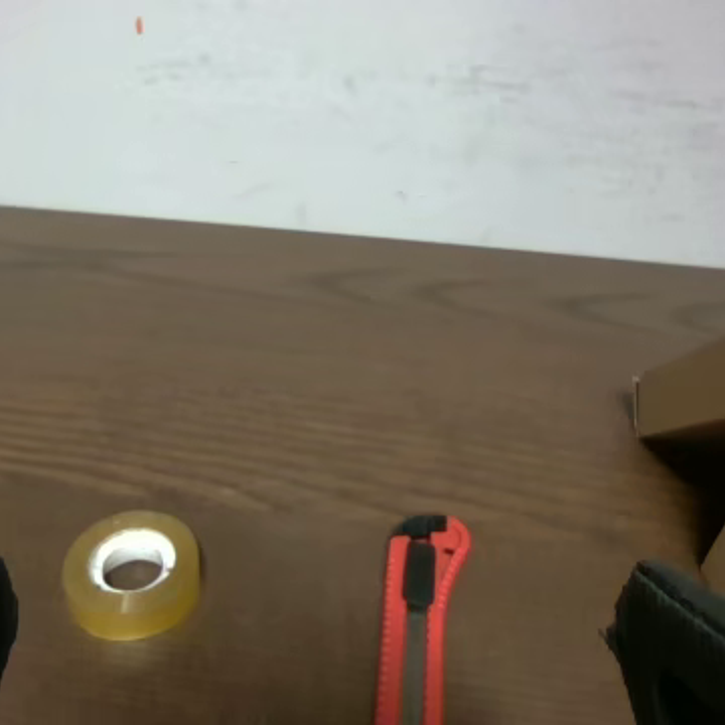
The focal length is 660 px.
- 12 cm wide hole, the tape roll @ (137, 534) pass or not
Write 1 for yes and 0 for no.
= 1
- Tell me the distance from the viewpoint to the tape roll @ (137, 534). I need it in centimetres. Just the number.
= 29.0
